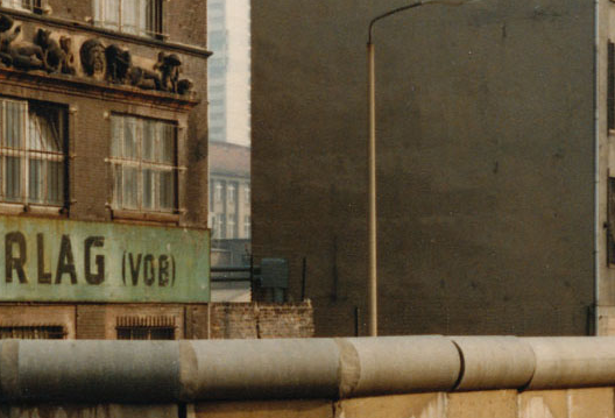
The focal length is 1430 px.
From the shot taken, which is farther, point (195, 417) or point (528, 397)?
point (528, 397)

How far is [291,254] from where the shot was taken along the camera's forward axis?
4999cm

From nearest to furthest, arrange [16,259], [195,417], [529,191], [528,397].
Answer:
[195,417]
[528,397]
[16,259]
[529,191]

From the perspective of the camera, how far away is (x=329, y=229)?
1930 inches

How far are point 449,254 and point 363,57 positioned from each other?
7.39m

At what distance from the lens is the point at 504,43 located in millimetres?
47063

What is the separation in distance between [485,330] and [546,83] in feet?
27.4

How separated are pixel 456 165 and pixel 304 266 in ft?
21.0

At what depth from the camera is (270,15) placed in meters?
51.4

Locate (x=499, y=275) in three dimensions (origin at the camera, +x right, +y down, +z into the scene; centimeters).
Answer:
(626, 217, 4665)

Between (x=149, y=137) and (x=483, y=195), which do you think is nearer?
(x=149, y=137)

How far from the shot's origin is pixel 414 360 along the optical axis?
12.8 meters

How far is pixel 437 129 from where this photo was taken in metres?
47.9

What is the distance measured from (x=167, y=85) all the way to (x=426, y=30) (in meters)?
15.9

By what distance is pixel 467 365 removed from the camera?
13.4 metres

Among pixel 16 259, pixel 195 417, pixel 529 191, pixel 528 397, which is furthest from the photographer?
pixel 529 191

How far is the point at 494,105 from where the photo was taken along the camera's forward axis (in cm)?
4703

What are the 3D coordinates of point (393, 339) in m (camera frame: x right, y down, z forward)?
(0.80, 1.22, 13.31)

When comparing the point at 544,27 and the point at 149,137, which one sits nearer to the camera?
the point at 149,137

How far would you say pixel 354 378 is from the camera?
12.2 metres

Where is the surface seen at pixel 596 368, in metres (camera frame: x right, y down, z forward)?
(3.18, 1.75, 15.63)

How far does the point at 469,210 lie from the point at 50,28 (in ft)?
64.2

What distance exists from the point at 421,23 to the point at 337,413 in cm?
3728
